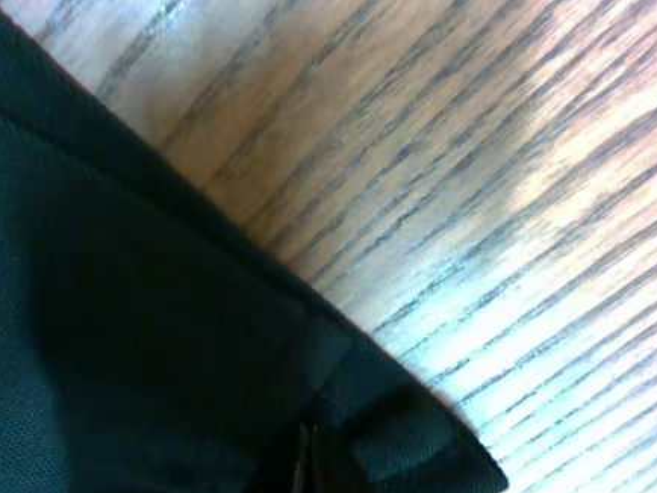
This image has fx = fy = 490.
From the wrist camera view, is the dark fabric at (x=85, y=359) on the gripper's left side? Yes
